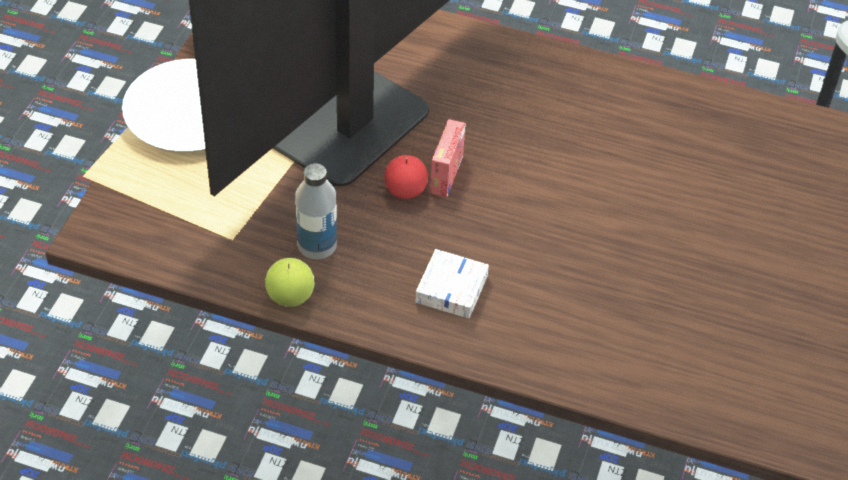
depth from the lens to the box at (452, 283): 207cm
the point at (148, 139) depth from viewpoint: 223cm
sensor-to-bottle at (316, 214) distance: 205cm
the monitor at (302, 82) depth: 211cm
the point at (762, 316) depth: 208cm
